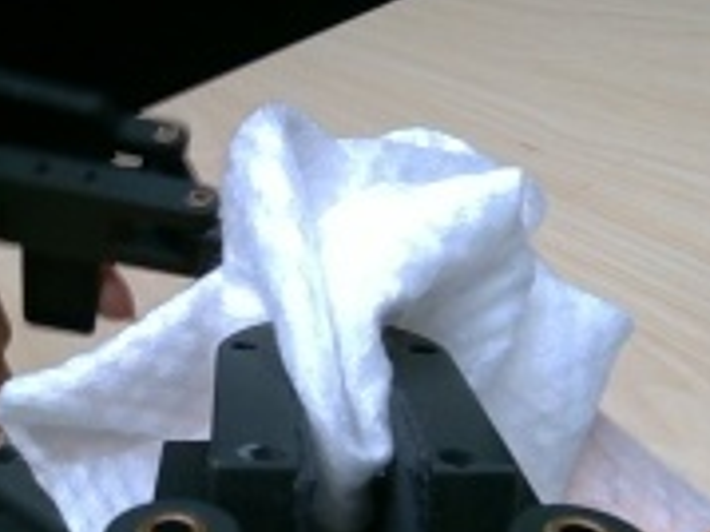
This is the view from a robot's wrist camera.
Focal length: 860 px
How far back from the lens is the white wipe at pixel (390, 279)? 9.9 cm
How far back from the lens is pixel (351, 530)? 9.0 cm
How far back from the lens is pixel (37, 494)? 13.1 cm
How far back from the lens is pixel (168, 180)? 18.6 cm
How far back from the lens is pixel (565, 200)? 38.1 cm
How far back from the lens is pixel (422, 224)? 10.1 cm
